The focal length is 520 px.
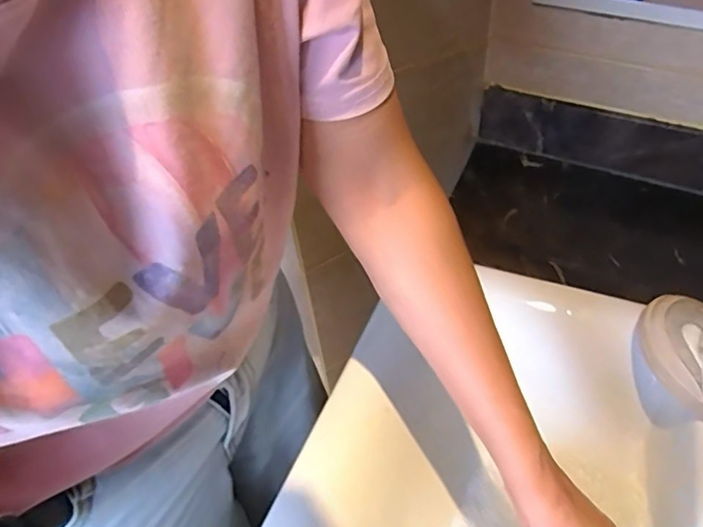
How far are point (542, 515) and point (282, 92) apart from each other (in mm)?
293

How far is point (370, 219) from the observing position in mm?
324

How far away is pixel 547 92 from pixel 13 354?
0.792 m

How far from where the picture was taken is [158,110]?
19.1cm

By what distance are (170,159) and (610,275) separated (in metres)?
0.623

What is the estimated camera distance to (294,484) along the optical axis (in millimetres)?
421

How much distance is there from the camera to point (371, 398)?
47.0 cm

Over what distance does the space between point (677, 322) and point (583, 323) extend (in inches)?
4.02

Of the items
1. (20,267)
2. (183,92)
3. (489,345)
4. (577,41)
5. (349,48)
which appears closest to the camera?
(20,267)

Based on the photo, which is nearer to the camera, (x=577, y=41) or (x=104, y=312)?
(x=104, y=312)

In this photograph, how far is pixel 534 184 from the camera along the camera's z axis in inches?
31.82

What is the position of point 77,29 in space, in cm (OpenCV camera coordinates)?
(-8.9, -7.8, 17.9)

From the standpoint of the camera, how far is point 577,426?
1.678 feet

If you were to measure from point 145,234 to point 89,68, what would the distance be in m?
0.061

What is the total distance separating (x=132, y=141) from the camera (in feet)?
0.639

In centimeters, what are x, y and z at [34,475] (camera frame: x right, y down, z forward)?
(-16.1, 10.9, 29.7)

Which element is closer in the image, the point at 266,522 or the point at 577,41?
the point at 266,522

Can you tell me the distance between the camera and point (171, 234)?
0.694ft

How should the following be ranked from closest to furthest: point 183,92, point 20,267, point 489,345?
point 20,267 → point 183,92 → point 489,345

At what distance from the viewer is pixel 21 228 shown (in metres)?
0.172

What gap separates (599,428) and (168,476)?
0.390m

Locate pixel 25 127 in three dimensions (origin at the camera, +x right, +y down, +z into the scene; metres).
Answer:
(-0.104, -0.045, 0.180)

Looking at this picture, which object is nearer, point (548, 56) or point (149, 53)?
point (149, 53)
